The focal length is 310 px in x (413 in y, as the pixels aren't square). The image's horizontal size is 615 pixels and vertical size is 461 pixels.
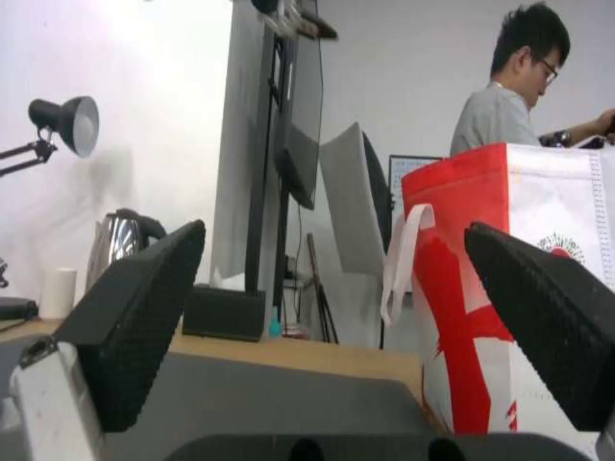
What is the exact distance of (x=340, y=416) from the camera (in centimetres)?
46.8

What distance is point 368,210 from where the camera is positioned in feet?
5.867

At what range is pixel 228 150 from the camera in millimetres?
1018

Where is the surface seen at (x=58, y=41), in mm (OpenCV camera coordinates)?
(-839, -466, 1018)

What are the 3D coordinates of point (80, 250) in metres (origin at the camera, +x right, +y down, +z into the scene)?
(-0.728, 0.048, 0.967)

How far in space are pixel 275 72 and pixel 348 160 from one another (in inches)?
28.87

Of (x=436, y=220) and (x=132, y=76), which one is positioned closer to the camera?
(x=436, y=220)

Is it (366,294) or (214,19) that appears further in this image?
(366,294)

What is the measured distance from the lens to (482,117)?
106.6cm

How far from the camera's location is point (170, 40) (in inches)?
38.90

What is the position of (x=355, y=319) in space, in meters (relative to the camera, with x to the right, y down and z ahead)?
(0.429, 0.659, 3.059)

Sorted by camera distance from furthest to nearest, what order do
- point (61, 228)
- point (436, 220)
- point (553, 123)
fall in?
point (553, 123) > point (61, 228) > point (436, 220)

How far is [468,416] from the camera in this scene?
32.9cm

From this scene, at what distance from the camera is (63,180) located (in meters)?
0.986

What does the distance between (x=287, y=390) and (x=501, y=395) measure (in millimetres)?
335

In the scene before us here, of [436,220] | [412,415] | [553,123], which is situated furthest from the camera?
[553,123]

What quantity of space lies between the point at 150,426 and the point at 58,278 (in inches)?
23.36

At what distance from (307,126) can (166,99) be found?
0.511 meters

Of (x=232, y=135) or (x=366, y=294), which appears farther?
(x=366, y=294)

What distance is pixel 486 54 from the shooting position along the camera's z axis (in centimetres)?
303.3

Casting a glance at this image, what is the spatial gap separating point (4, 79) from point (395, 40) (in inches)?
120.14

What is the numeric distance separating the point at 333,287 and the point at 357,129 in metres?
1.617

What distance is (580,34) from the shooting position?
9.615ft
